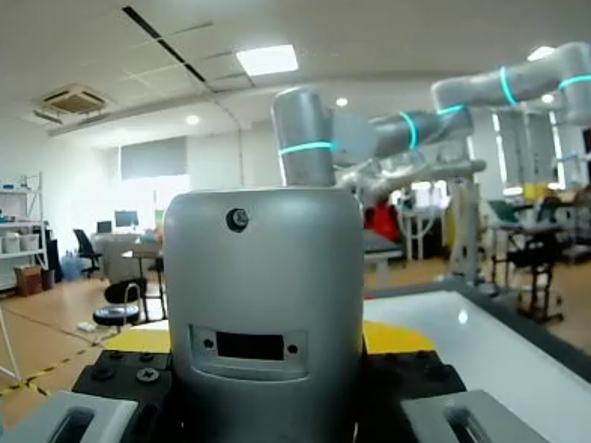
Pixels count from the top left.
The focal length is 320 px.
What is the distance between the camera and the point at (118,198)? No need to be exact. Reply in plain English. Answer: 17 ft or so.
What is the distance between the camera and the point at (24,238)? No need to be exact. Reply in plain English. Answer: 11 ft or so.
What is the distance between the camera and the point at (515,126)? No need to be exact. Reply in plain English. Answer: 13 ft or so.
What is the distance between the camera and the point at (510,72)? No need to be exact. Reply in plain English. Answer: 2 ft or so.
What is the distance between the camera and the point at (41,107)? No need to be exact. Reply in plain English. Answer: 10 ft or so.
